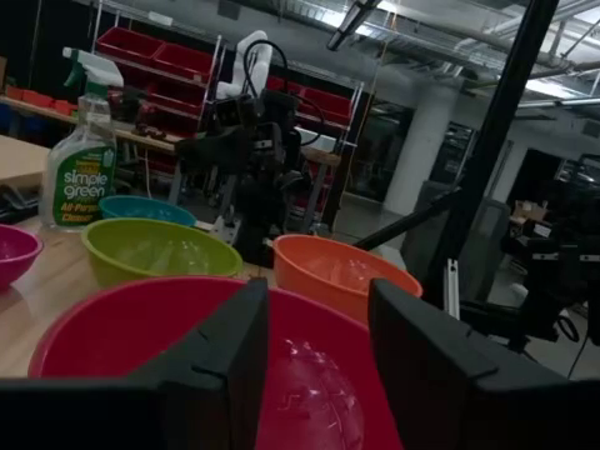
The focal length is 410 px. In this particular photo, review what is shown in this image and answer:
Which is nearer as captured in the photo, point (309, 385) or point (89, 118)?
point (309, 385)

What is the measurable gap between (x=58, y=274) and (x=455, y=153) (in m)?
5.248

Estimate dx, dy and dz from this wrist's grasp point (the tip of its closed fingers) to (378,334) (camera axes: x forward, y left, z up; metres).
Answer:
(-0.012, -0.011, -0.006)

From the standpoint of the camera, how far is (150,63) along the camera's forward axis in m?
3.454

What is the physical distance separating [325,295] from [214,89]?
336.9cm

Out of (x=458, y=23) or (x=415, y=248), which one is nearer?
(x=415, y=248)

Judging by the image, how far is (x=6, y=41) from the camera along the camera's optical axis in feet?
10.363

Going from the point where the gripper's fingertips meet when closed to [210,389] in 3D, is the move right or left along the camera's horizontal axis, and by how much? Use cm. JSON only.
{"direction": "left", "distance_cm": 1.9}

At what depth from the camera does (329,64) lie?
5027mm

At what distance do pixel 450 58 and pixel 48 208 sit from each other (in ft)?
17.148

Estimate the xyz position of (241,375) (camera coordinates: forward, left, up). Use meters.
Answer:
(0.068, 0.010, -0.025)

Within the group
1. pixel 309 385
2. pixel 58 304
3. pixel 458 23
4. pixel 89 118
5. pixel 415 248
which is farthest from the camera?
pixel 458 23

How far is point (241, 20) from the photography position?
4800mm

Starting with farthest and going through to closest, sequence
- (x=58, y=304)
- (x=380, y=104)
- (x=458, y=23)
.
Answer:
(x=380, y=104)
(x=458, y=23)
(x=58, y=304)

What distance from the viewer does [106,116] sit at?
24.06 inches

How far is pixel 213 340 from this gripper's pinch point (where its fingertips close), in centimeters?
4.7

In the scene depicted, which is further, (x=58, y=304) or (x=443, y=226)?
(x=443, y=226)

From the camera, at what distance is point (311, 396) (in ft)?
1.011

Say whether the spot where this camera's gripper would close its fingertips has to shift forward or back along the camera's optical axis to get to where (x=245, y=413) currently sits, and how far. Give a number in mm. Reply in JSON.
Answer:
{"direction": "back", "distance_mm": 38}

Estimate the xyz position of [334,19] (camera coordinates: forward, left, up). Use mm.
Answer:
(4869, -411, 2468)

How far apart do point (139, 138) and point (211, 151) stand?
2115 mm

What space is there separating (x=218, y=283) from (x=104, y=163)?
385mm

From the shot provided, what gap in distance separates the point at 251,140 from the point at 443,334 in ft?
1.715

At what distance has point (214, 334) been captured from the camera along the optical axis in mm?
71

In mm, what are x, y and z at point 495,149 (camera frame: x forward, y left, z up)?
(718, -344, 133)

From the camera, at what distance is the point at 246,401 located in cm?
7.3

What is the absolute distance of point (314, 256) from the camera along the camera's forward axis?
62.6cm
